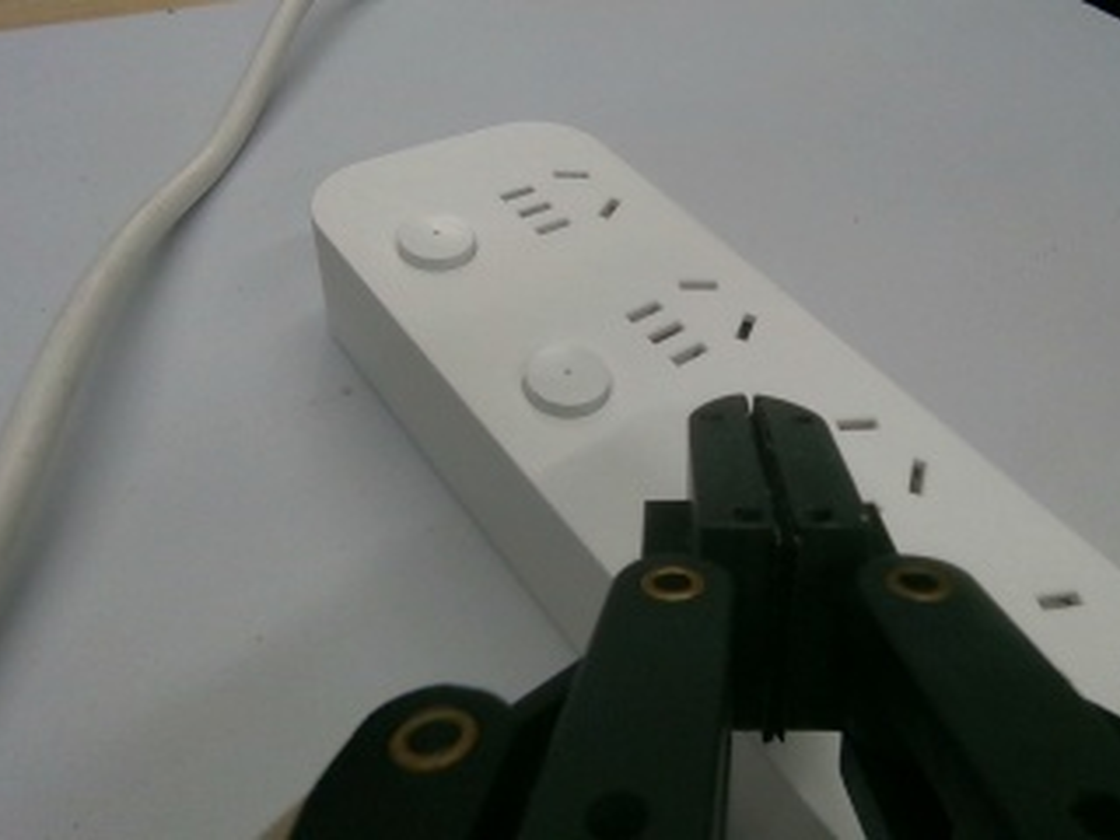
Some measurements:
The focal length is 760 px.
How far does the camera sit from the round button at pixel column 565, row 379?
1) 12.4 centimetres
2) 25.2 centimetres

1) 12.4 centimetres

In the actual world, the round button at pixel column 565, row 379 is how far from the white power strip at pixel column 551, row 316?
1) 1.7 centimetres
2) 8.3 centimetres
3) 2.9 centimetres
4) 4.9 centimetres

1) 1.7 centimetres

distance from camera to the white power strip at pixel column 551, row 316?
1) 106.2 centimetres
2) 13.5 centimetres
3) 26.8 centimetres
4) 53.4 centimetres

2) 13.5 centimetres

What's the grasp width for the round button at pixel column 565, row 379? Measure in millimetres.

14 millimetres

